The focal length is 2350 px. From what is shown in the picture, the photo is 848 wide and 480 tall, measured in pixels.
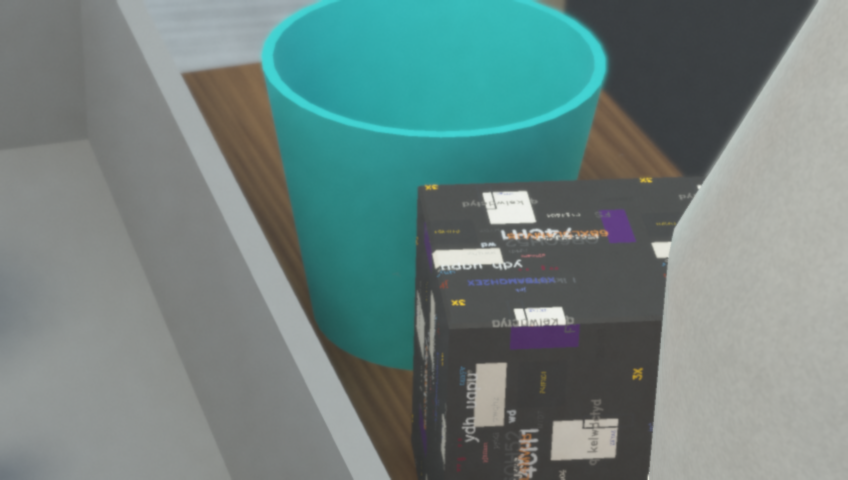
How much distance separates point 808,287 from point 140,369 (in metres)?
0.352

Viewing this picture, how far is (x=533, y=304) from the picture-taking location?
0.505m

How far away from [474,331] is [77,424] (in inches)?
5.27

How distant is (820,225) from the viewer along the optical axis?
0.910 feet

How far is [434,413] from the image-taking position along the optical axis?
0.532m

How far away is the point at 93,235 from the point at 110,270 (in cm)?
2.0

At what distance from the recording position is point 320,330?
632mm

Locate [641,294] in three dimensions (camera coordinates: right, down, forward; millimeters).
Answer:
(47, 12, 510)

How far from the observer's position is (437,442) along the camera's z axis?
0.528m

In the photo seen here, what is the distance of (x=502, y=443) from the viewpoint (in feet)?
1.688

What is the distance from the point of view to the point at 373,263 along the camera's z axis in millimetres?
596

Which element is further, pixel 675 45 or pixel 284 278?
pixel 675 45

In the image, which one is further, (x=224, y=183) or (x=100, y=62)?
(x=100, y=62)

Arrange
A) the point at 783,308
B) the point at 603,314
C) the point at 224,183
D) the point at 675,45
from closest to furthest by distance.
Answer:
the point at 783,308 < the point at 603,314 < the point at 224,183 < the point at 675,45

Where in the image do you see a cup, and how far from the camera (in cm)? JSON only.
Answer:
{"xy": [387, 167], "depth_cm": 57.4}

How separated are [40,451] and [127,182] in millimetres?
105

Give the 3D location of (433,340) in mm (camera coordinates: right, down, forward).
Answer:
(2, 23, 529)

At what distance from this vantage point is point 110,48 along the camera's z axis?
653 mm
